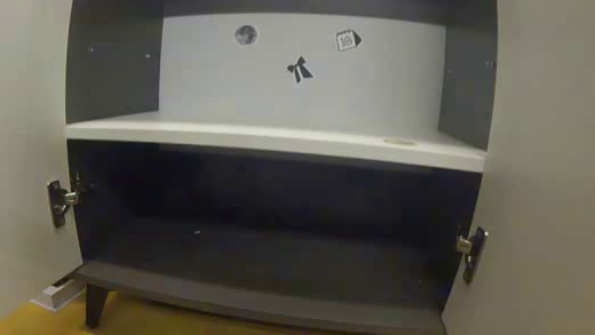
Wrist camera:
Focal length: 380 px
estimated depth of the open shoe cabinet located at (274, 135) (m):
0.328
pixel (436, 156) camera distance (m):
0.309
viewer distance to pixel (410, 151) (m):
0.311
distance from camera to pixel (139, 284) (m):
0.352
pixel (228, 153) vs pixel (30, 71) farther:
pixel (228, 153)
